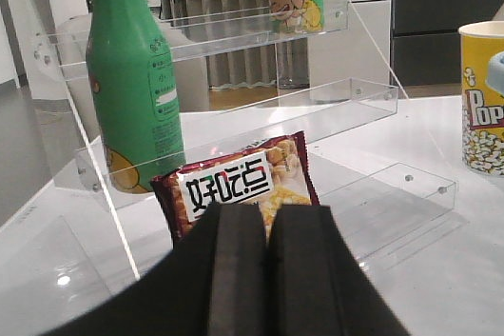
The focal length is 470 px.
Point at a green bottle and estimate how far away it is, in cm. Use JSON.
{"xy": [128, 56], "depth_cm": 35.1}
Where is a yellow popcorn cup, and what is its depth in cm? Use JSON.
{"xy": [488, 109], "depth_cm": 56.1}
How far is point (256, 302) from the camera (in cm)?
7.9
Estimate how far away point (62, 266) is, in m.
0.471
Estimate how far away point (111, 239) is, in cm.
51.6
